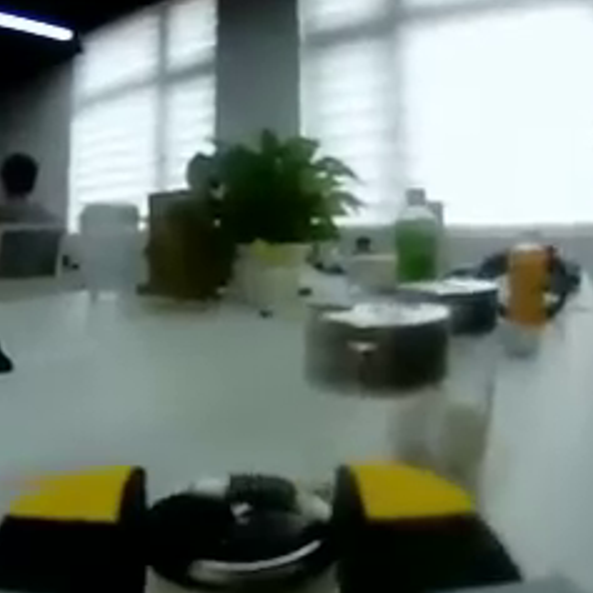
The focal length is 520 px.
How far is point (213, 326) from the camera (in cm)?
83.2
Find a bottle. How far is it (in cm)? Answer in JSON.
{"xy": [416, 226], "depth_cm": 71.5}
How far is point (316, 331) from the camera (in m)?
0.182
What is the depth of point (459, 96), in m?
2.376
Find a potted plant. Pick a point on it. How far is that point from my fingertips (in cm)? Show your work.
Where the fingertips would meet: pixel (233, 438), depth ≈ 12.4 cm
Potted plant: pixel (283, 193), depth ≈ 102.8 cm
Forward = object depth - fingertip depth = 102.8 - 12.4 = 90.4 cm
Right of the fingertips ≈ 8.2 cm
Down from the fingertips ≈ -13.6 cm
Distance = √(forward² + right² + down²) = √(90.4² + 8.2² + (-13.6)²) = 91.8 cm
